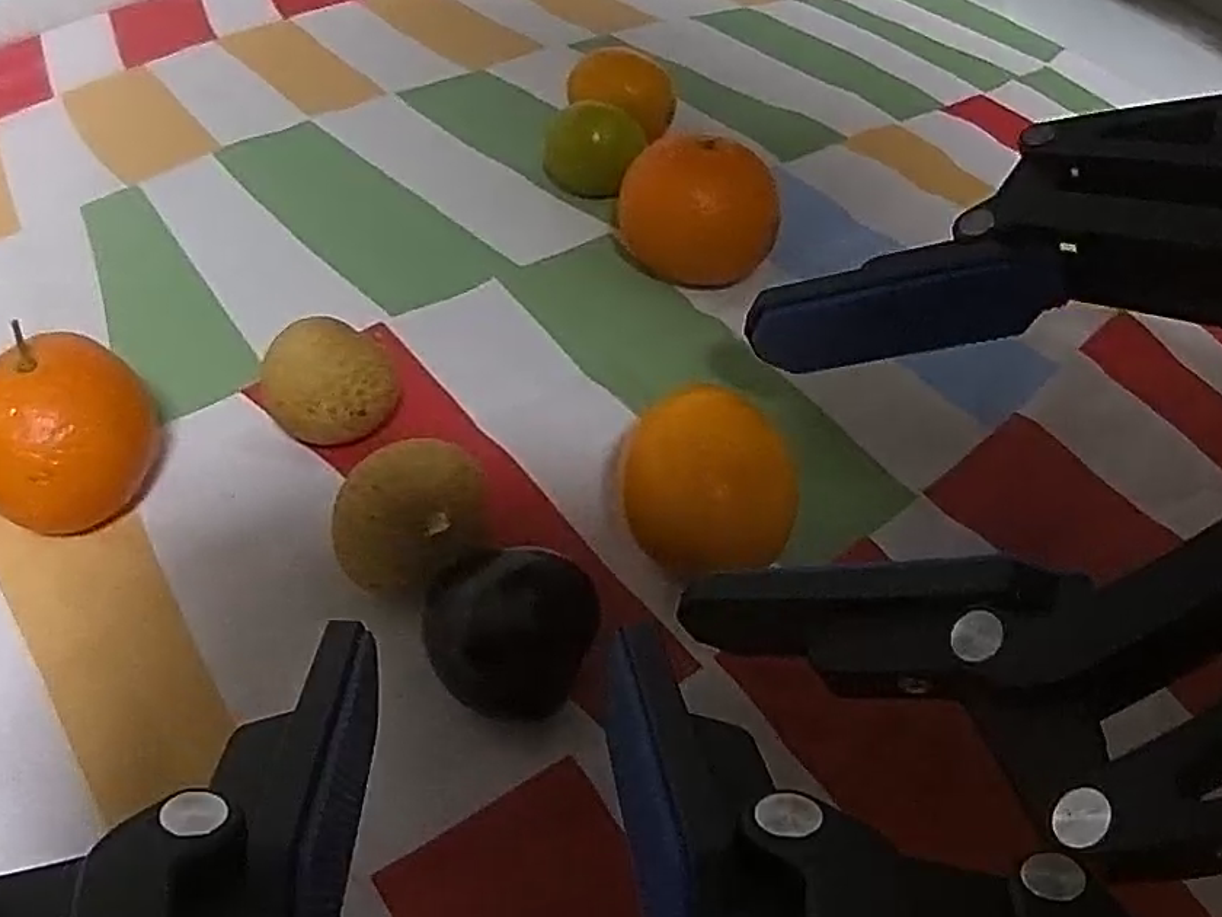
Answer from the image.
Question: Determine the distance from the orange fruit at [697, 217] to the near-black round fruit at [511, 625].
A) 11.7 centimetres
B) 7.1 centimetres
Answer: A) 11.7 centimetres

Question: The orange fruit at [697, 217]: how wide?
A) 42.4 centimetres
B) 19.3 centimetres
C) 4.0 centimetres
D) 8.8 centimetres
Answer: C) 4.0 centimetres

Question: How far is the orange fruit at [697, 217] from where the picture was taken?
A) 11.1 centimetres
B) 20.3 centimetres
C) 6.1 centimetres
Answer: B) 20.3 centimetres

